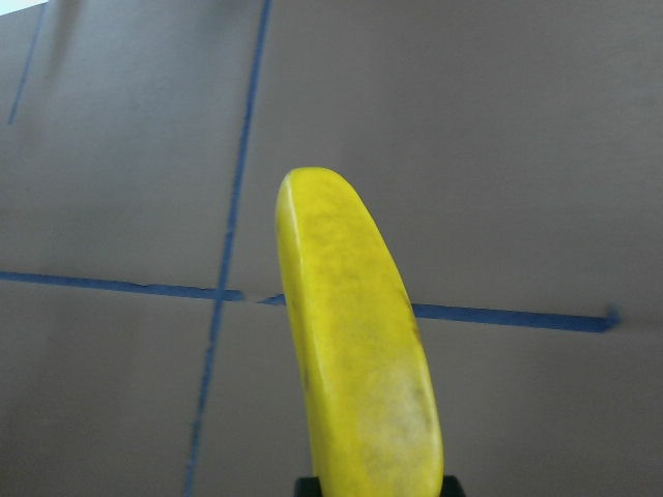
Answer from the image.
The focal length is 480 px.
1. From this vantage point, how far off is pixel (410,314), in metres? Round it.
0.15
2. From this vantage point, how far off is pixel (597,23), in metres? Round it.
0.36
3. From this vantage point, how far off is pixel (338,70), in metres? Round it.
0.44
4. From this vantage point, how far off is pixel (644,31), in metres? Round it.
0.34
